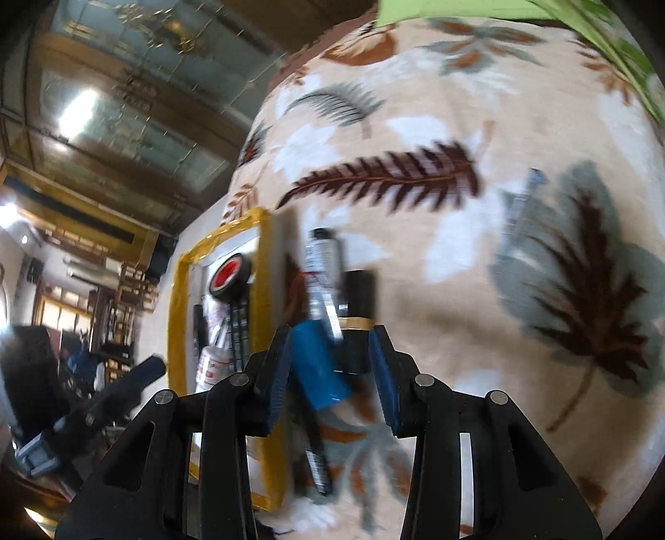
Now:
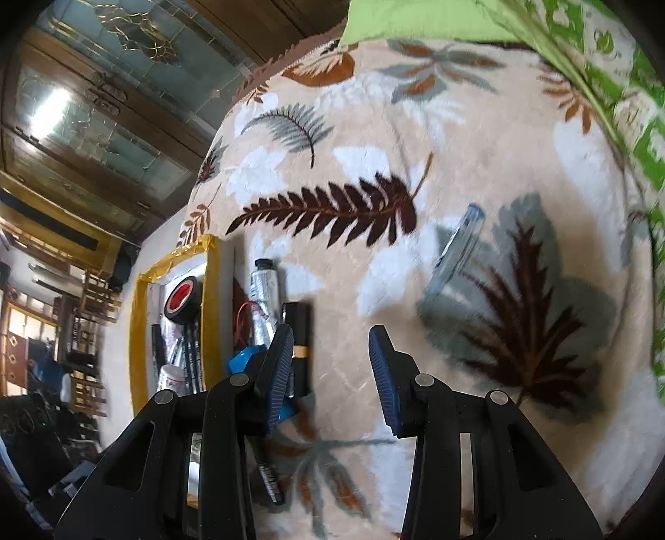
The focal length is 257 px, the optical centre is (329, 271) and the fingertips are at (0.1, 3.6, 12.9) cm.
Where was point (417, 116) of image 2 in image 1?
[469, 87]
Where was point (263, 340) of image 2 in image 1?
[321, 314]
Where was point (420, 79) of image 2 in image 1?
[466, 54]
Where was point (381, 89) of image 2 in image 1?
[429, 64]
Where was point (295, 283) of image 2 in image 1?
[356, 252]
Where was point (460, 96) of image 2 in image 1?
[507, 69]
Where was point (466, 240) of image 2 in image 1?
[531, 203]
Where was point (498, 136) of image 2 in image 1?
[548, 105]
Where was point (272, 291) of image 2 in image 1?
[331, 262]
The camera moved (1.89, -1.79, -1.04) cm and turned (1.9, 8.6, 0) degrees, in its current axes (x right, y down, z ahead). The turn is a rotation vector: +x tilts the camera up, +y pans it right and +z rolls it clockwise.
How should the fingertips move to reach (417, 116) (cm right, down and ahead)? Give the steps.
In image 1: (469, 87)
Lens distortion: too large to triangulate
Depth ≈ 18.5 cm
Right of the camera ≈ 7.7 cm
Down from the camera ≈ -13.6 cm
From the fingertips = (right, down, depth) - fingertips = (7.7, -13.6, 18.5) - (0.1, 3.6, 12.9) = (7.6, -17.2, 5.6) cm
Would the fingertips close on that exact spot? no
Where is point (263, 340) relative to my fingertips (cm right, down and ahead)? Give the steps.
In image 1: (321, 314)
Lens distortion: too large to triangulate
Depth ≈ 20.4 cm
Right of the camera ≈ -5.5 cm
Down from the camera ≈ 5.7 cm
From the fingertips = (right, down, depth) - fingertips = (-5.5, 5.7, 20.4) - (0.1, 3.6, 12.9) = (-5.6, 2.1, 7.5) cm
Would the fingertips close on that exact spot? no
